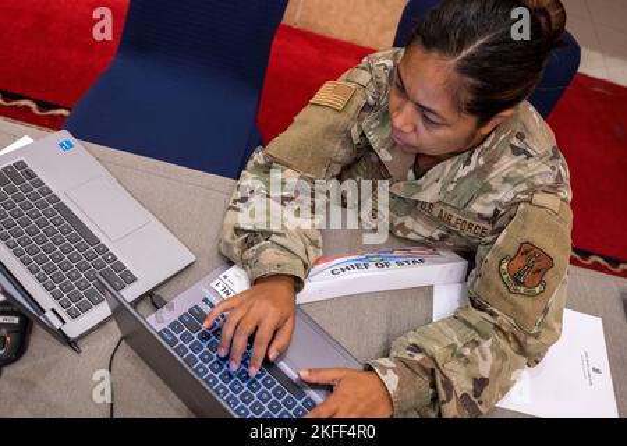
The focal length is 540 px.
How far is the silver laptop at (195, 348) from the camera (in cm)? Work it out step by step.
Endpoints: (99, 276), (359, 366)
Actual size ≈ 39.7 cm
Apparent size = √((359 - 99)² + (366 - 276)²) = 275 px
Distance = focal length × actual size / apparent size = 540 × 39.7 / 275 = 78.0 cm
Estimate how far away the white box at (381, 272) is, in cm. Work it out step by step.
Endpoints: (305, 283), (466, 261)
Actual size ≈ 28.1 cm
Apparent size = √((466 - 305)² + (283 - 261)²) = 162 px
Distance = focal length × actual size / apparent size = 540 × 28.1 / 162 = 93.7 cm
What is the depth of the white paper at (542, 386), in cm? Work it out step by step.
Endpoints: (433, 319), (609, 361)
Actual size ≈ 29.8 cm
Apparent size = √((609 - 433)² + (361 - 319)²) = 181 px
Distance = focal length × actual size / apparent size = 540 × 29.8 / 181 = 88.9 cm
